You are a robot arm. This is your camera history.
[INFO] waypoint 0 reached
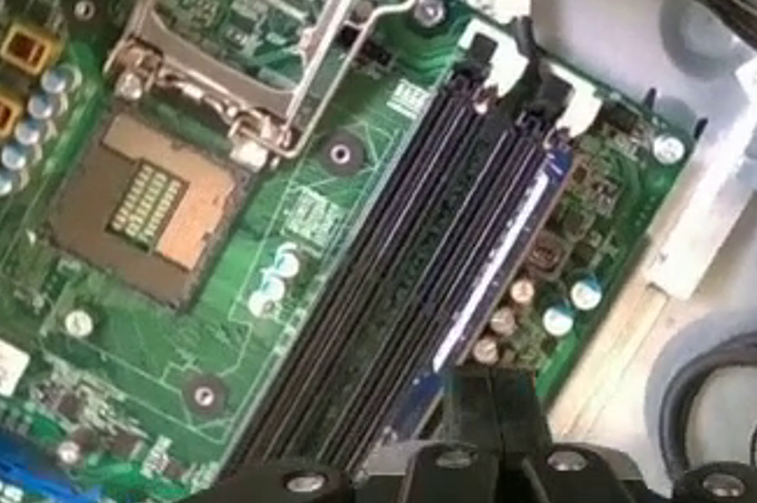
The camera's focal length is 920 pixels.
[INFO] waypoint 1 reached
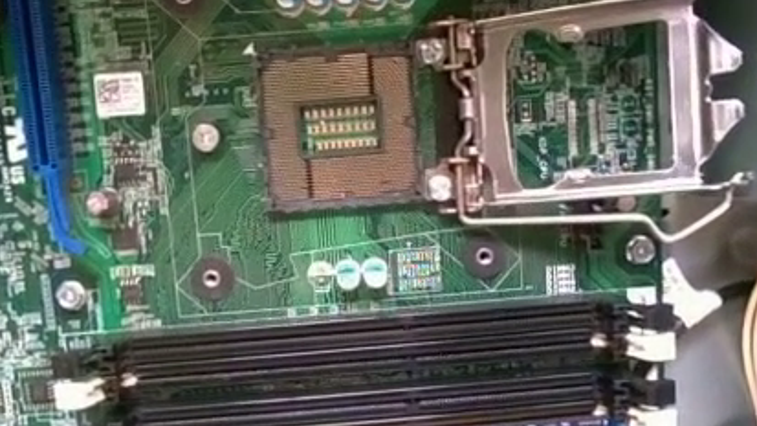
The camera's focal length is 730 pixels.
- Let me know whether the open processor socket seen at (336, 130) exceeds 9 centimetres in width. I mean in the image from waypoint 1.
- no
